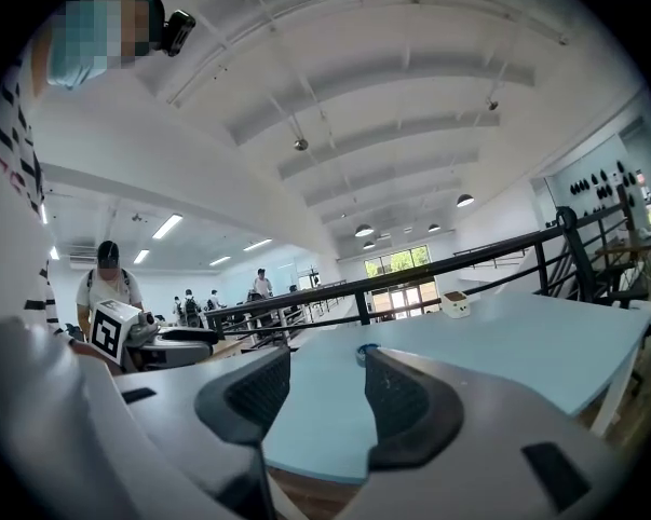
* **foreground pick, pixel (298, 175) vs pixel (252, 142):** Pixel (252, 142)
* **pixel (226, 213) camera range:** 1.90 meters
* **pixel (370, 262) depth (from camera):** 6.28 meters
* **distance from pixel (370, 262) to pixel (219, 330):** 5.72 meters
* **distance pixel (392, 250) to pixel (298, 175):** 4.45 meters
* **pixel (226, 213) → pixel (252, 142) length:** 1.56 meters
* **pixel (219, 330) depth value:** 1.34 meters
